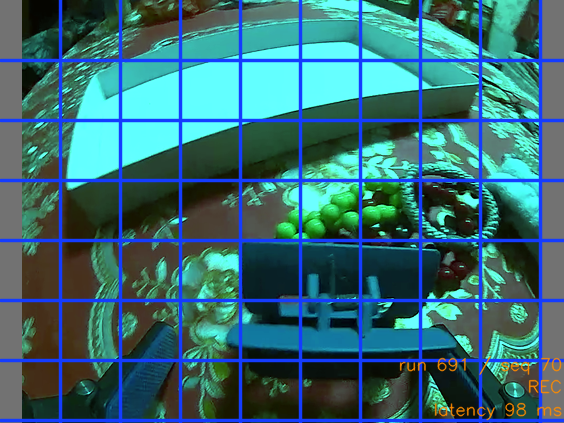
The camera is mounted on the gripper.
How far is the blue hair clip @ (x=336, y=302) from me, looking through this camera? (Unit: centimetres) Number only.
8.5
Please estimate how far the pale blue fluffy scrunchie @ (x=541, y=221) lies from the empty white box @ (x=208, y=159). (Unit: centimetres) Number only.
19.1
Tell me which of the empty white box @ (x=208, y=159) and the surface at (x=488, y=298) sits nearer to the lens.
surface at (x=488, y=298)
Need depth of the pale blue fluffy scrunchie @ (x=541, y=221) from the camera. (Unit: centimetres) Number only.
11.5
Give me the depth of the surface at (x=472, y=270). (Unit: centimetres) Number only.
12.8
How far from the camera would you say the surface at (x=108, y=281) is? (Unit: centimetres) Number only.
13.0
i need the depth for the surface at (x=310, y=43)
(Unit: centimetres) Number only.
34.0
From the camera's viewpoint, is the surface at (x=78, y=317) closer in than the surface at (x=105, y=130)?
yes
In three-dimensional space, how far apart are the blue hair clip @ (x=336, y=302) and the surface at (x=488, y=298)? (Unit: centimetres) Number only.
9.5
